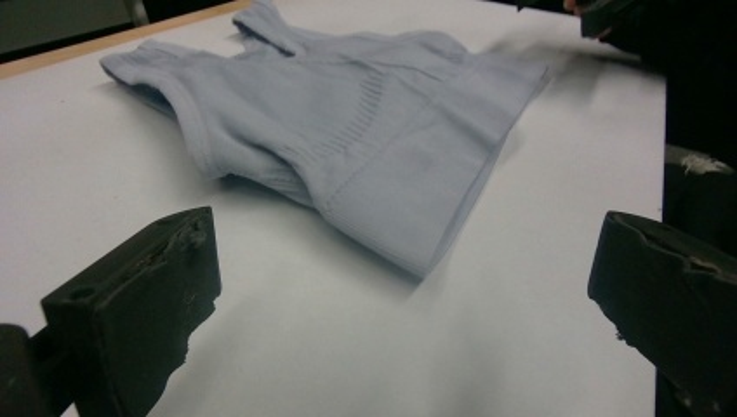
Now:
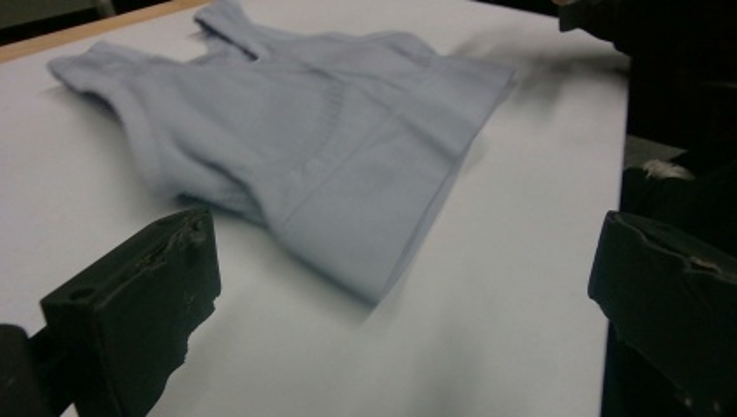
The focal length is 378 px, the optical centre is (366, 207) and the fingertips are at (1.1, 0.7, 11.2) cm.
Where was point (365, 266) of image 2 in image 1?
[410, 243]
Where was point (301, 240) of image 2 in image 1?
[346, 217]
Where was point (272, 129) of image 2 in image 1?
[314, 115]
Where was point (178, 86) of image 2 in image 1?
[224, 76]
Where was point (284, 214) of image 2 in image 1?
[329, 192]
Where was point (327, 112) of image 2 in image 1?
[367, 100]
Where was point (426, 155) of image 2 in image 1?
[464, 143]
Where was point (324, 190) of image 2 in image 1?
[367, 171]
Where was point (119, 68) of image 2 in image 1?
[167, 61]
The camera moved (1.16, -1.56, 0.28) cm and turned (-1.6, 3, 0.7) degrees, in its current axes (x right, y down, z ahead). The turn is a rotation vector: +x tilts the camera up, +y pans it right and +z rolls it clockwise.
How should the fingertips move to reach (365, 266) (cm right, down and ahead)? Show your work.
In image 1: (410, 243)
Lens distortion: small
Corrected for the turn = (410, 243) rotated by (1.6, -3, -0.7) degrees = (390, 232)
Parallax in y = 232 - 266 = -34 px
Pixels from centre = 232 - 207 = 25 px
Depth = (focal length × move down - pixels from centre × move ahead) / parallax = (378 × (-1.56) - 25 × 0.28) / (-34) = (-589.68 - 7) / (-34) = -596.68 / (-34) = 17.5 cm
Right of the camera = (x - centre x) × depth / focal length = (365 - 366) × 17.5 / 378 = 0.0 cm
Down from the camera = (y - centre y) × depth / focal length = (266 - 207) × 17.5 / 378 = 2.7 cm
From the fingertips = (right, down, depth) - fingertips = (0.0, 2.7, 17.5) - (1.1, 0.7, 11.2) = (-1.1, 2.0, 6.3) cm
Is that point where the fingertips would close? no
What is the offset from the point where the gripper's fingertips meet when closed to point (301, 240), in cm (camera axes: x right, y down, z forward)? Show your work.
In image 1: (346, 217)
Lens distortion: small
Corrected for the turn = (346, 217) rotated by (1.6, -3, -0.7) degrees = (326, 207)
Parallax in y = 207 - 240 = -33 px
Pixels from centre = 207 - 207 = 0 px
Depth = (focal length × move down - pixels from centre × move ahead) / parallax = (378 × (-1.56) - 0 × 0.28) / (-33) = (-589.68 - 0) / (-33) = -589.68 / (-33) = 17.9 cm
Right of the camera = (x - centre x) × depth / focal length = (301 - 366) × 17.9 / 378 = -3.1 cm
Down from the camera = (y - centre y) × depth / focal length = (240 - 207) × 17.9 / 378 = 1.6 cm
From the fingertips = (right, down, depth) - fingertips = (-3.1, 1.6, 17.9) - (1.1, 0.7, 11.2) = (-4.2, 0.9, 6.7) cm
Is that point where the fingertips would close? no
